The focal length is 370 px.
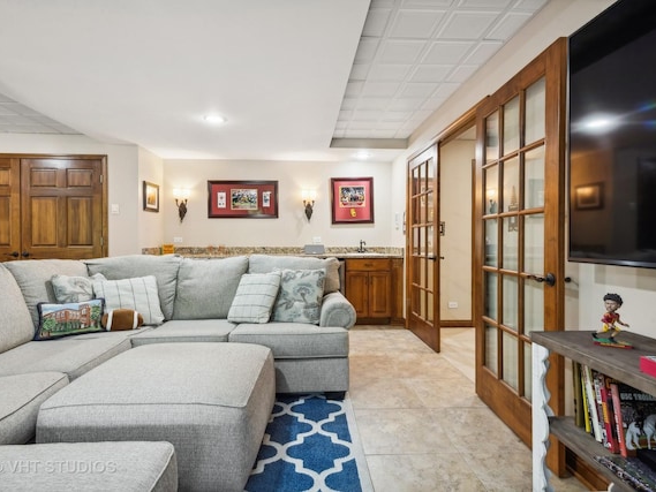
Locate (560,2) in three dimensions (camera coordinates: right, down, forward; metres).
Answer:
(1.17, -1.23, 1.87)

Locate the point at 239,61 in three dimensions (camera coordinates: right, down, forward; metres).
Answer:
(-0.59, -1.23, 2.41)

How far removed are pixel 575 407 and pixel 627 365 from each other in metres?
0.39

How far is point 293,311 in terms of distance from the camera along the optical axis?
2694 mm

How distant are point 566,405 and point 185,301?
2512 mm

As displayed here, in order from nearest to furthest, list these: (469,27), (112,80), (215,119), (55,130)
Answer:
(469,27), (112,80), (215,119), (55,130)

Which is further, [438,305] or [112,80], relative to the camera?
[438,305]

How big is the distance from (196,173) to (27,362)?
12.8 feet

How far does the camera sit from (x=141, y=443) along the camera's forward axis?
1090 mm

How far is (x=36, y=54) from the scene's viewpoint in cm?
230

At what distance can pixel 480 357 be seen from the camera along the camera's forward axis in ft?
8.30

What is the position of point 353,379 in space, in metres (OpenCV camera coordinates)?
(0.20, 1.04, 2.83)

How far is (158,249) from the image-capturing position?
4991 millimetres

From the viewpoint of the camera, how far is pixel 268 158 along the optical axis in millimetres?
5210

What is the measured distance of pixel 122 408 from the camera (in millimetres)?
1395

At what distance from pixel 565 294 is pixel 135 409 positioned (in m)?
1.97

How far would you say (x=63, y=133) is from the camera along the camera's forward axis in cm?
438

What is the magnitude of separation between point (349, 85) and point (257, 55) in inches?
38.2

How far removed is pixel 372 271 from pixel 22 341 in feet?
11.7

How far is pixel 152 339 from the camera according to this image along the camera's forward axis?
2.30 meters

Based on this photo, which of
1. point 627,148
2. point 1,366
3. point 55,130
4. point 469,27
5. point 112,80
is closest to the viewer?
point 627,148
